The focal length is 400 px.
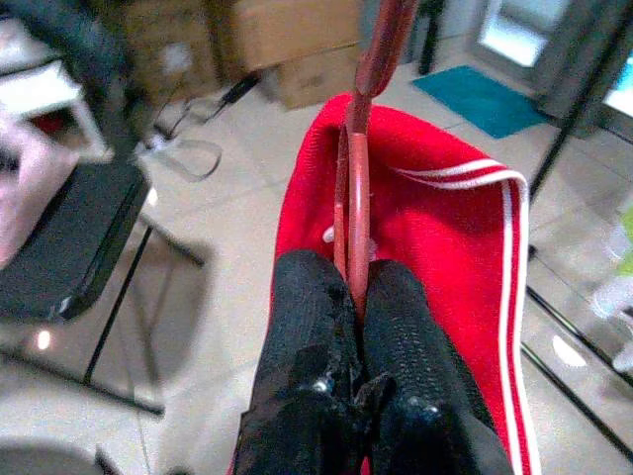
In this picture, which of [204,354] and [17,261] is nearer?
[17,261]

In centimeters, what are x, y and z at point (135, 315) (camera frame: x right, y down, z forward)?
(-46.5, 20.5, 102.2)

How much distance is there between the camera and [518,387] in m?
0.104

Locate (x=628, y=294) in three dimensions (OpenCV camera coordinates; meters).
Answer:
(0.539, 0.101, 0.681)

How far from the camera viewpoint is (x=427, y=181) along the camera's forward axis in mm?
109

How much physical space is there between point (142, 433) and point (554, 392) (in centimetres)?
89.6

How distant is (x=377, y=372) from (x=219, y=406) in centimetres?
90.8

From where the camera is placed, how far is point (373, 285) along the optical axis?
0.077m

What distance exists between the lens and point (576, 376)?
0.882 meters

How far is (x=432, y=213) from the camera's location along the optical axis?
0.381ft

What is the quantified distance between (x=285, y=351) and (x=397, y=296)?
0.023 meters

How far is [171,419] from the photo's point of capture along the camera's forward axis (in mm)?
861

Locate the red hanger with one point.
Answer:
(358, 168)

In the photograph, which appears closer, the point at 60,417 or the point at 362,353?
the point at 362,353

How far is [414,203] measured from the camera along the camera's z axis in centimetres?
12.1

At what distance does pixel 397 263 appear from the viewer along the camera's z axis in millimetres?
85

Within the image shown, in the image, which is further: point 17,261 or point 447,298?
point 17,261

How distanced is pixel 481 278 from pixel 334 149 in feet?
0.206
